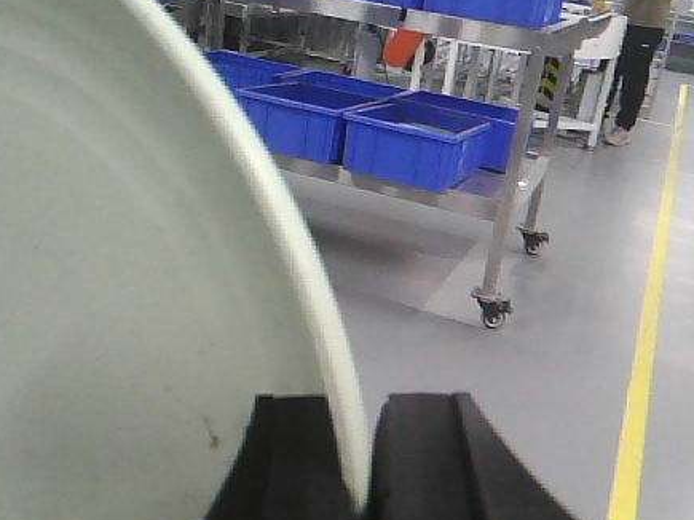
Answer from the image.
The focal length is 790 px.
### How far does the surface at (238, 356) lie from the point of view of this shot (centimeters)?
12.4 cm.

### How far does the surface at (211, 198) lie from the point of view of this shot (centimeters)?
12.1 cm.

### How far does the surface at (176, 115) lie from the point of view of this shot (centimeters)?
12.0 cm.

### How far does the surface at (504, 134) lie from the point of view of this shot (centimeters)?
250.2 cm.

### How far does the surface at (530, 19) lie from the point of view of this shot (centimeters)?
213.4 cm.

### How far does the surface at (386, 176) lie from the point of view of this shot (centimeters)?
226.6 cm.

